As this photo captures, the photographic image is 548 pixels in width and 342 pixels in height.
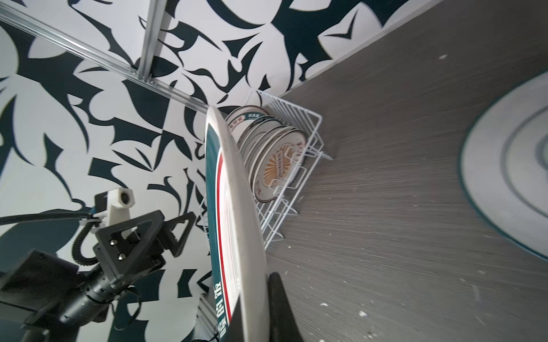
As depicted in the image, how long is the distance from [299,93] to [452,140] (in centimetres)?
39.6

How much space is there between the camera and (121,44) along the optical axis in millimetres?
608

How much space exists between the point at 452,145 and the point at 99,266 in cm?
54.6

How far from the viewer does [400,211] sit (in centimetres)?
31.3

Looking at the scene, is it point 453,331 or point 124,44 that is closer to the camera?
point 453,331

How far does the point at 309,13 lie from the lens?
44.7 cm

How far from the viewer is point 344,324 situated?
0.341 metres

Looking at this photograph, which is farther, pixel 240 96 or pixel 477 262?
pixel 240 96

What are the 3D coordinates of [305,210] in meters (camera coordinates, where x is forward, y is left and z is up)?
(0.467, -0.100, -0.087)

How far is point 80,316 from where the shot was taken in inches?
10.61

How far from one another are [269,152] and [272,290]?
0.314 meters

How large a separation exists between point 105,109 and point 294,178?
0.688 m

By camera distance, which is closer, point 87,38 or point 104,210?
point 104,210

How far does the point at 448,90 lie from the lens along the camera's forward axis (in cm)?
29.7

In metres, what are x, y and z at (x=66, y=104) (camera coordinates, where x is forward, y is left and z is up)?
(0.611, 0.630, 0.203)

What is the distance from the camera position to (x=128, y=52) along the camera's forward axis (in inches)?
25.01

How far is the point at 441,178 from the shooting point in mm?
281

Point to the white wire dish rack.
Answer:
(308, 118)
